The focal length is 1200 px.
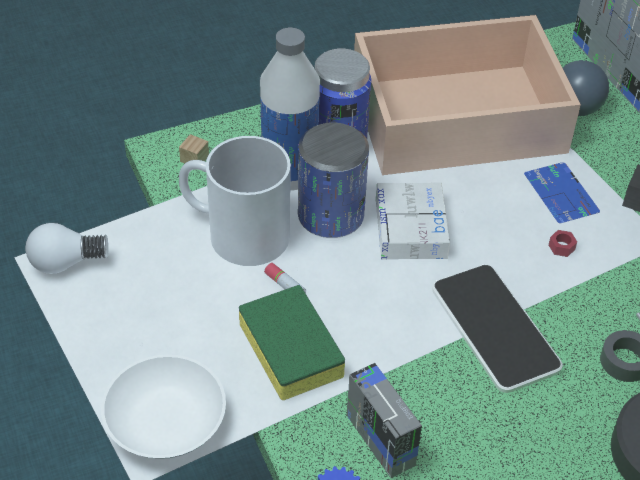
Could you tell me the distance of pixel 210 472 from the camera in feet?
6.501

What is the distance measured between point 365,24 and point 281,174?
159.4 centimetres

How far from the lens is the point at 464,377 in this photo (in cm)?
118.9

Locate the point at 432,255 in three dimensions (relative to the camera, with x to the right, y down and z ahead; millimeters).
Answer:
(121, 17, 1287)

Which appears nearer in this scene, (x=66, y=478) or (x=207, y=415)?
(x=207, y=415)

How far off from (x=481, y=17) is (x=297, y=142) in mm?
1628

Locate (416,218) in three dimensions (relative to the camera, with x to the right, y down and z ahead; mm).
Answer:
(105, -23, 1296)

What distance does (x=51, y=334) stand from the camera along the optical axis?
2166 millimetres

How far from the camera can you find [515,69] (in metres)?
1.506

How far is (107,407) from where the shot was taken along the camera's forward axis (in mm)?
1126

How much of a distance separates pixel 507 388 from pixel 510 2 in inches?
73.19

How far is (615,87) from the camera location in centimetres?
149.2

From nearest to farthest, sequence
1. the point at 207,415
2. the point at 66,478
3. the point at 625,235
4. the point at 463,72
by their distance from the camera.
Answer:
1. the point at 207,415
2. the point at 625,235
3. the point at 463,72
4. the point at 66,478

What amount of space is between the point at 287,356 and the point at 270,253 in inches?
5.93

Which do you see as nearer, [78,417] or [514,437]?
[514,437]

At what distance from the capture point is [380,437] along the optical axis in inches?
43.02

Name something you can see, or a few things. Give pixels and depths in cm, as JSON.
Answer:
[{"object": "can", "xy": [332, 179], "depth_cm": 123.7}, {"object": "sponge", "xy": [291, 342], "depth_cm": 117.5}]

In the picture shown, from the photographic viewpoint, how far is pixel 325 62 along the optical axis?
4.321ft
